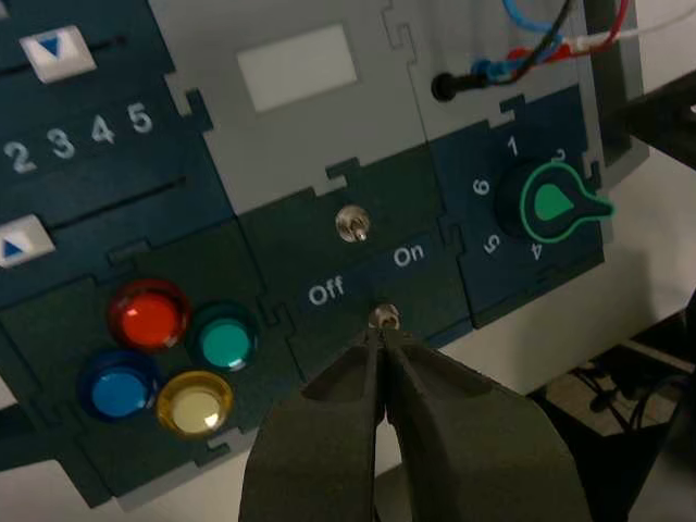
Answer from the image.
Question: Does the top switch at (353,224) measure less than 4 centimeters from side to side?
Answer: Yes.

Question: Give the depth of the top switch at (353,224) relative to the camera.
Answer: 22.7 centimeters.

